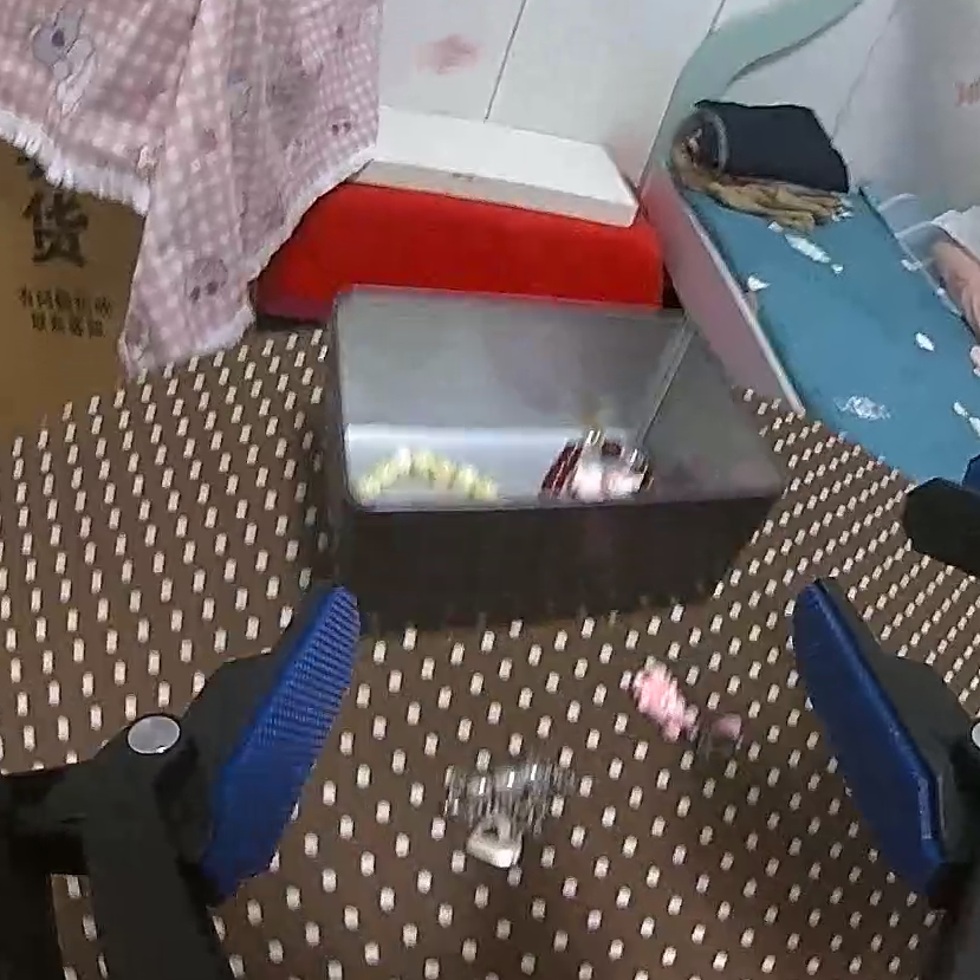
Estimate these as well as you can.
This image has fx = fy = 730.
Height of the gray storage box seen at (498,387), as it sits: 0.07 metres
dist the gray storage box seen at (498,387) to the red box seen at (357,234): 1.05 metres
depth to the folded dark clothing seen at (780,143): 1.37 metres
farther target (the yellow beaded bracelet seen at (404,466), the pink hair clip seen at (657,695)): the yellow beaded bracelet
